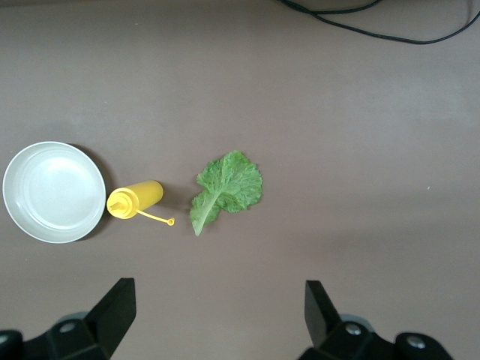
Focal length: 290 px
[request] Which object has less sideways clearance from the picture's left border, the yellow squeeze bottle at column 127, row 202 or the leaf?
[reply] the yellow squeeze bottle
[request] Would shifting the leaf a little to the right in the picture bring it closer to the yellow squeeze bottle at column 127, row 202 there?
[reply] no
